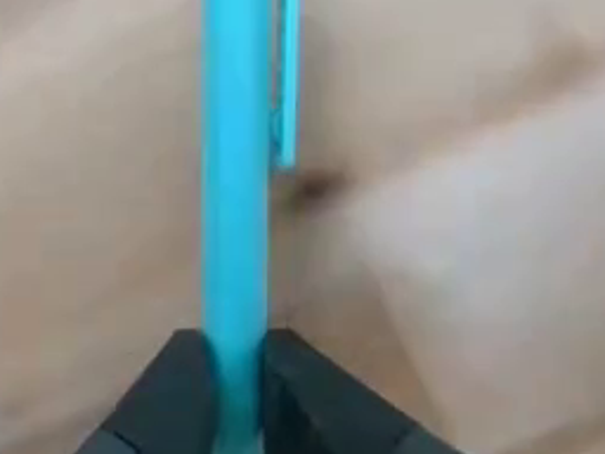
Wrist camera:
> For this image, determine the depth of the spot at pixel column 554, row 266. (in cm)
Depth: 13.3 cm.
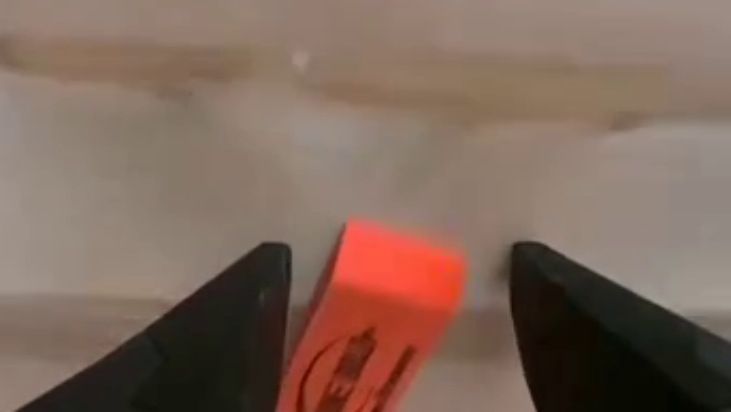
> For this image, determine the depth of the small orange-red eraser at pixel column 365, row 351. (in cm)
Depth: 12.2 cm.
